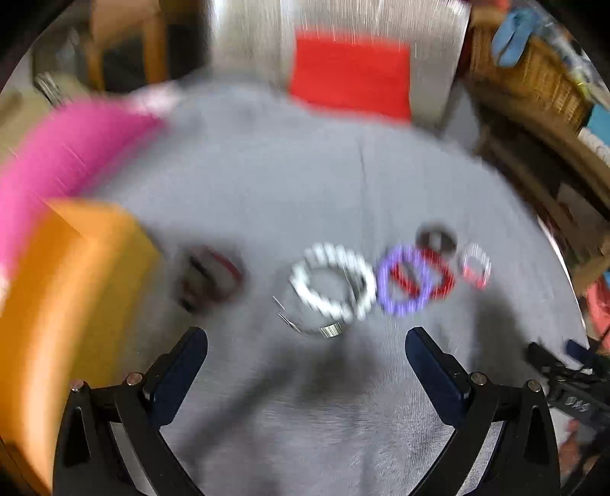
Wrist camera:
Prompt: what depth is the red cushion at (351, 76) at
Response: 55.2 centimetres

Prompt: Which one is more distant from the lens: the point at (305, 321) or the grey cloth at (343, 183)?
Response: The grey cloth at (343, 183)

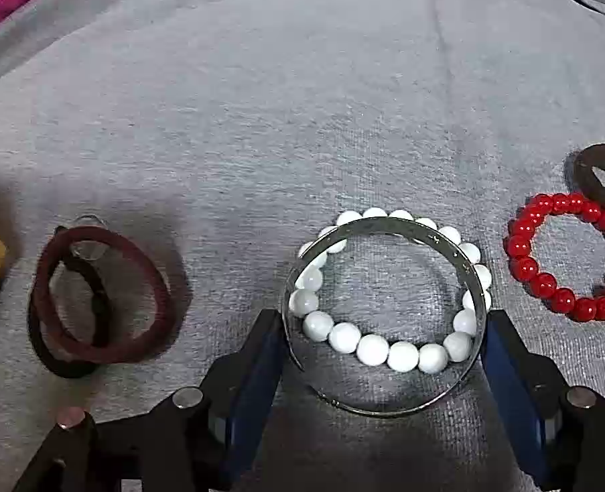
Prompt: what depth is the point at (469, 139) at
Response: 17.9 centimetres

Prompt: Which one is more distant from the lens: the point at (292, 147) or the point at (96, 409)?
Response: The point at (292, 147)

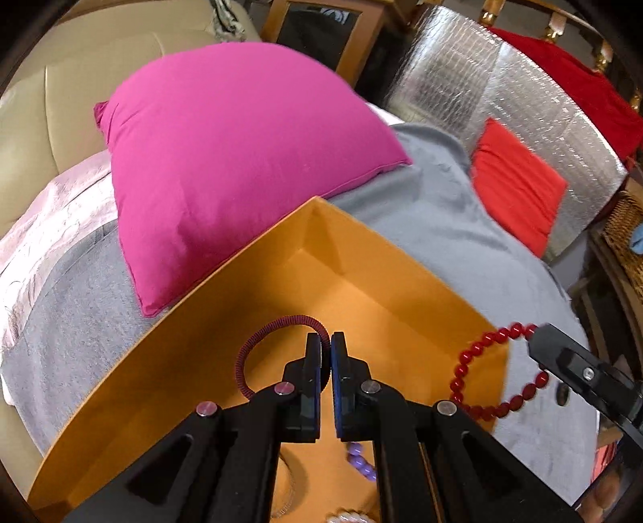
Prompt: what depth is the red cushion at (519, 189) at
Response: 57.6 centimetres

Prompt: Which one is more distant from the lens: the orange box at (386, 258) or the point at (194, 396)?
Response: The orange box at (386, 258)

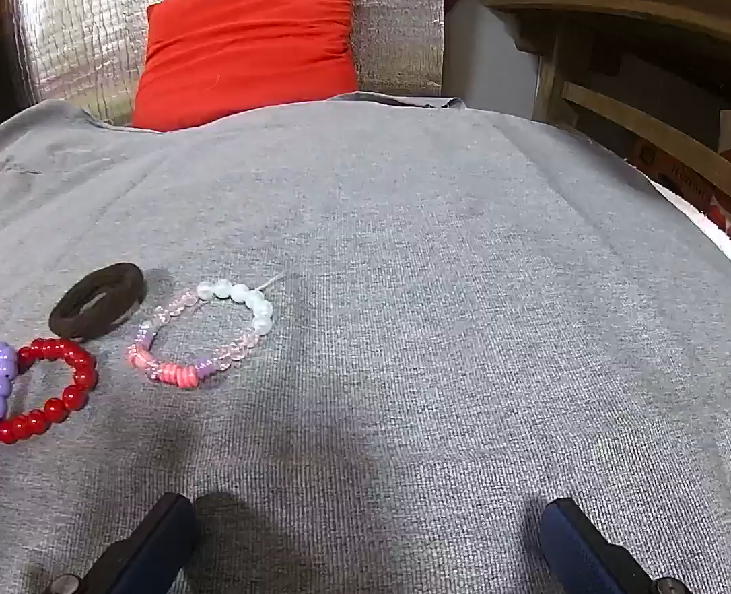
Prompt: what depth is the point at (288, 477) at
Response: 10.7 centimetres

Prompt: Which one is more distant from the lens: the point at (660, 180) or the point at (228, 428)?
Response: The point at (660, 180)

